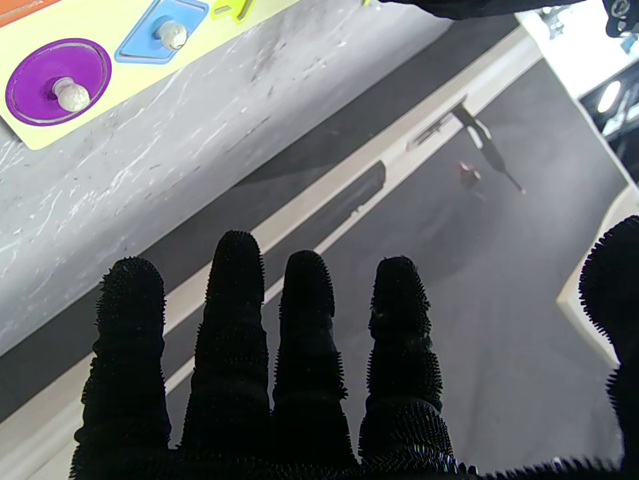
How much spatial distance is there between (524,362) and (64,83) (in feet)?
2.716

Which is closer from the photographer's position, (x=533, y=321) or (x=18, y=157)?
(x=18, y=157)

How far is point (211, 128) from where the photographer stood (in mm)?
336

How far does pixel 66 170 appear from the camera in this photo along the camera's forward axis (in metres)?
0.219

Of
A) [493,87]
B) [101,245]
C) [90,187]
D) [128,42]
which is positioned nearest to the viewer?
[128,42]

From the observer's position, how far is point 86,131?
204 millimetres

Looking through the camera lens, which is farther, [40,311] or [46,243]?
[40,311]

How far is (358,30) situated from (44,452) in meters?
0.581

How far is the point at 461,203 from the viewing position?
758mm

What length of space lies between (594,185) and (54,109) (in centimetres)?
115.9

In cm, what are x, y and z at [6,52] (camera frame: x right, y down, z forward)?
(-11.5, -6.9, 12.8)

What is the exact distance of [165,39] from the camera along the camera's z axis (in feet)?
0.592

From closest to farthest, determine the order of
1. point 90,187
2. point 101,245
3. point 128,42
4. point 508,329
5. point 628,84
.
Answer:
point 128,42 → point 90,187 → point 101,245 → point 508,329 → point 628,84

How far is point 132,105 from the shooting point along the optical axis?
0.714 ft

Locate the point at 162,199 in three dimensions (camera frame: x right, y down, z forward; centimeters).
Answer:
(-17.1, -4.4, 38.9)

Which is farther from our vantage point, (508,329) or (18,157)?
(508,329)

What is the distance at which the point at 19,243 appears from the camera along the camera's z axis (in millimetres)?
241

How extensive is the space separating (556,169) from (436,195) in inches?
15.79

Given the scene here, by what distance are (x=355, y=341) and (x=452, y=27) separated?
2.514 ft

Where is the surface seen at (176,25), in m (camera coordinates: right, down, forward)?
(-0.072, -0.107, 0.180)

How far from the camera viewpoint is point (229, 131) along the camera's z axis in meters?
0.374

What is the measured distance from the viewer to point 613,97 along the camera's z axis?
358.5 centimetres

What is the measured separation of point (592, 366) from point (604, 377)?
4.2cm
